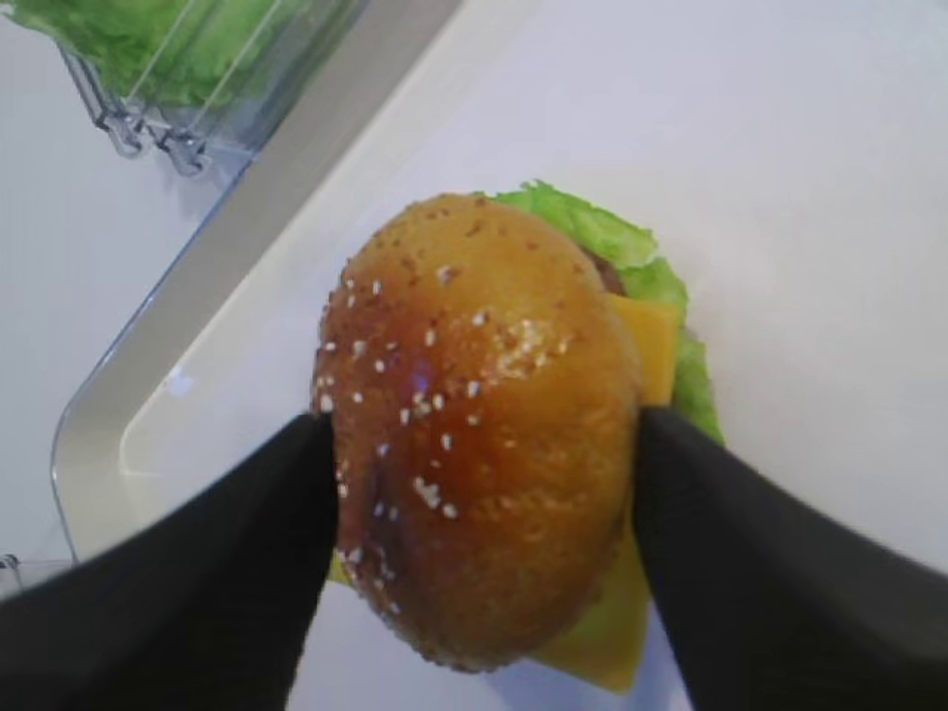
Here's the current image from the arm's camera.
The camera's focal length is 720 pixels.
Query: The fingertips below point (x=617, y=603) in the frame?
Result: No.
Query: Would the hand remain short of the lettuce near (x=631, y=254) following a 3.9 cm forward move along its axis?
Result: yes
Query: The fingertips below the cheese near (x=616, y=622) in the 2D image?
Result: No.
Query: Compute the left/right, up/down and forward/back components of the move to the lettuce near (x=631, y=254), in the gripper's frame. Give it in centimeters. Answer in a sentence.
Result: In the end effector's frame, the offset from the fingertips to the lettuce near (x=631, y=254) is 3.7 cm to the right, 2.2 cm up and 6.4 cm forward.
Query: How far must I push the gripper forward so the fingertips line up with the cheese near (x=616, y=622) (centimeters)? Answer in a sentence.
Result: In the pointing direction, the distance still to close between the jaws and the cheese near (x=616, y=622) is 1.2 cm.
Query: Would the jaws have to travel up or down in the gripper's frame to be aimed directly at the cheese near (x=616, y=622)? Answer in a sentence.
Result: For pointing at the cheese near (x=616, y=622), the required vertical shift in the end effector's frame is down.
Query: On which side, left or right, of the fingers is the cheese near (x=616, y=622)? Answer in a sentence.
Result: The lateral correction needed for the cheese near (x=616, y=622) is to the right.
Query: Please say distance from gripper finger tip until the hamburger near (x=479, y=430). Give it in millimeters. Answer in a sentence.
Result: The distance separating the hamburger near (x=479, y=430) from the fingertips is 18 mm.
